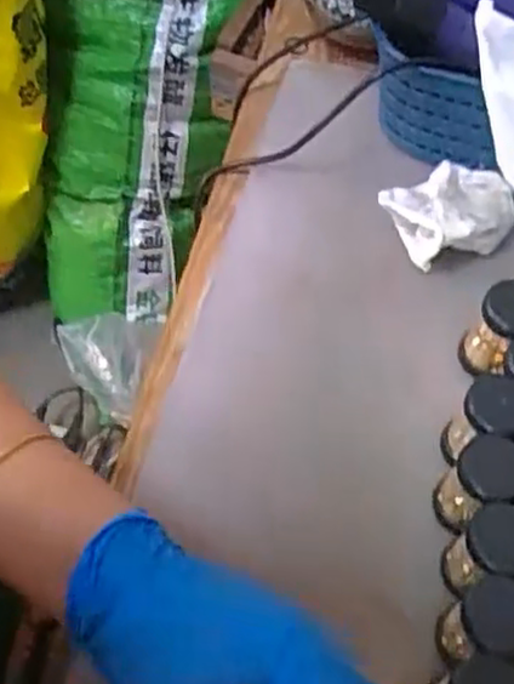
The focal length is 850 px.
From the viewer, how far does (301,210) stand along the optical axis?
1.929ft

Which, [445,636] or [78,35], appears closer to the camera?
[445,636]

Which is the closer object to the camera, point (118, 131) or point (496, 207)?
point (496, 207)

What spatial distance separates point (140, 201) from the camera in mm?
968

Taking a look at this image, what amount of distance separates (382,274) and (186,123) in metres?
0.431

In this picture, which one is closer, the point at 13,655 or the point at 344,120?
the point at 13,655

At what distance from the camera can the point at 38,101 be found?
2.774 ft

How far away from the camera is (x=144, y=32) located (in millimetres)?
859

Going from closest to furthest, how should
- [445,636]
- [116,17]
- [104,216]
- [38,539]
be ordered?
[38,539] < [445,636] < [116,17] < [104,216]

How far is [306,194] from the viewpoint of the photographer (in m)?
0.593

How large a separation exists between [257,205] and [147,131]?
0.365 m

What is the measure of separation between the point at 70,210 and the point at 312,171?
1.551 ft

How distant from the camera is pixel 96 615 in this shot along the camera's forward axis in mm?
346

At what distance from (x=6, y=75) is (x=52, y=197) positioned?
0.197 m

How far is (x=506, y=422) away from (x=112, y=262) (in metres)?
0.650

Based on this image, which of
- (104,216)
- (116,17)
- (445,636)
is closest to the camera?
(445,636)

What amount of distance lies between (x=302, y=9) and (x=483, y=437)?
40.6 cm

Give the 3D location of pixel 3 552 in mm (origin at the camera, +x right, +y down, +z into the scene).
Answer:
(-106, 87, 363)

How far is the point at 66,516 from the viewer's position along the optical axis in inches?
14.19

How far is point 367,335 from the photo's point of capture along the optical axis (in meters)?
0.543

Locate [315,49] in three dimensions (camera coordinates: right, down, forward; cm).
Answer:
(4.7, -23.4, 66.3)

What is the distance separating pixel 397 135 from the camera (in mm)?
591

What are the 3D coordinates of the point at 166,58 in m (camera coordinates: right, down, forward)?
(-0.094, -0.294, 0.859)
